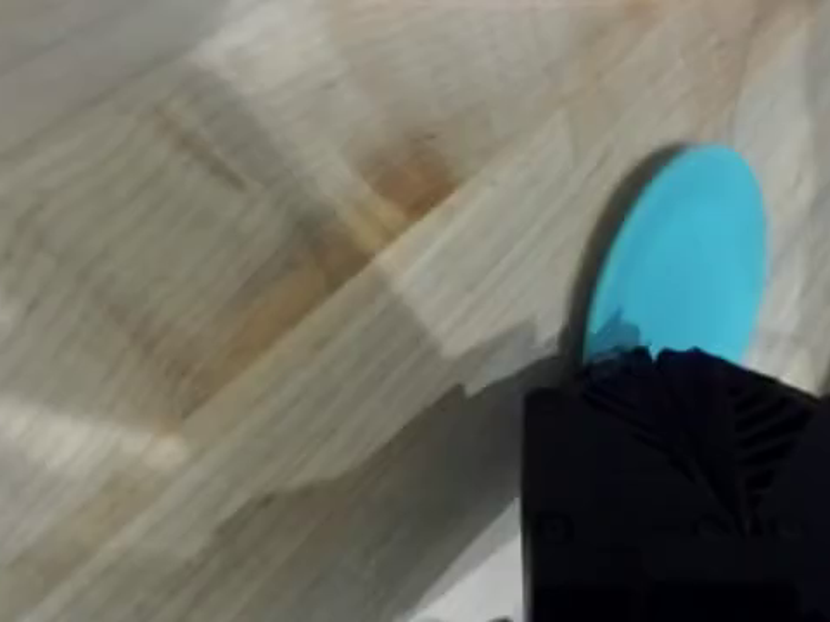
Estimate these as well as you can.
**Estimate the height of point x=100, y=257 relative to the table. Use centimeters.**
0.0

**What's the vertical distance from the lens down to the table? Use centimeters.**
10.7

